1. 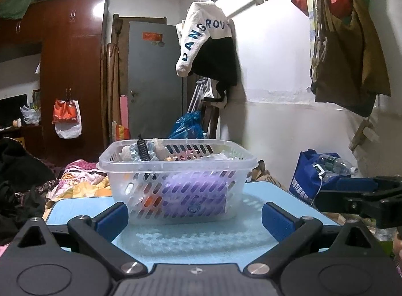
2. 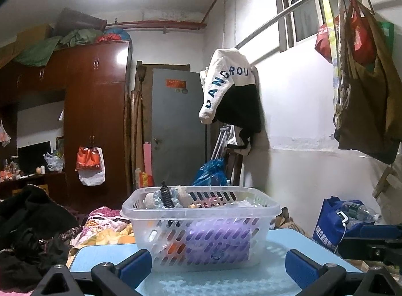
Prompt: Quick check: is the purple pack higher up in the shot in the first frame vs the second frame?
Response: yes

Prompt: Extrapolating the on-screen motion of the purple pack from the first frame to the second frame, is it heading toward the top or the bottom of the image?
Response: the bottom

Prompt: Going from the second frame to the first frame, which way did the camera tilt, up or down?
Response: down

